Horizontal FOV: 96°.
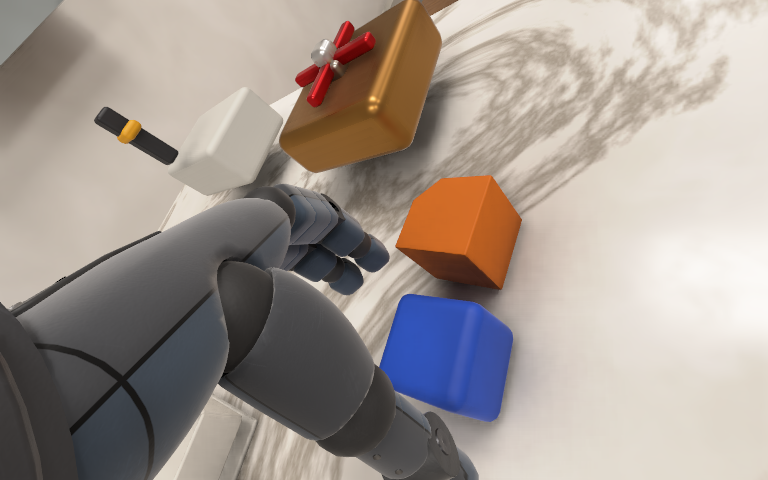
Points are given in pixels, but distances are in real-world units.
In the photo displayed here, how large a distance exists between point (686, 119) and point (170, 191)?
5.386 ft

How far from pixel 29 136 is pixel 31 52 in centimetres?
28.1

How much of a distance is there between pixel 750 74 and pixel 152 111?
1719 millimetres

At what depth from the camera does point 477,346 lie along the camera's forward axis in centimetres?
14.0

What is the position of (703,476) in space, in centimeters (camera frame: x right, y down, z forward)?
(10.5, 7.8, 11.4)

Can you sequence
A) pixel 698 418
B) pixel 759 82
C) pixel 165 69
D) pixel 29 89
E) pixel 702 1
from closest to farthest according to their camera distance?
1. pixel 698 418
2. pixel 759 82
3. pixel 702 1
4. pixel 29 89
5. pixel 165 69

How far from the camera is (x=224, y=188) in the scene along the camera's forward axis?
42.9 cm

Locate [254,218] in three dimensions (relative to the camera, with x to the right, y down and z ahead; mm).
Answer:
(-33, -6, 90)

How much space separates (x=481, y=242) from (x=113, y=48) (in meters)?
1.728

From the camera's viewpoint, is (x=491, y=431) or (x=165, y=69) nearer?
(x=491, y=431)

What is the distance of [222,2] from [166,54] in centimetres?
42.1

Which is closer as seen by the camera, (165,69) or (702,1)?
(702,1)

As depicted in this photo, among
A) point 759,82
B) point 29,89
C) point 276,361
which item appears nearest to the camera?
point 276,361

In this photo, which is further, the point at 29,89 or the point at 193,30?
the point at 193,30

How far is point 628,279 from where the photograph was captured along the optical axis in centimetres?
15.3

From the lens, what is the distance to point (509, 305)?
181mm

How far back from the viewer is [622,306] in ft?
0.493

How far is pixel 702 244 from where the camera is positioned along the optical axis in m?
0.143

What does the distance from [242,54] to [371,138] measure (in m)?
1.816

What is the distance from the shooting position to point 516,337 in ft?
0.562

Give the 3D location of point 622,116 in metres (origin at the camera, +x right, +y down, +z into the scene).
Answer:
(0.131, -0.068, 0.191)

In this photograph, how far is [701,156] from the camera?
6.23 inches

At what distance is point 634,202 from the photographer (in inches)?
6.56
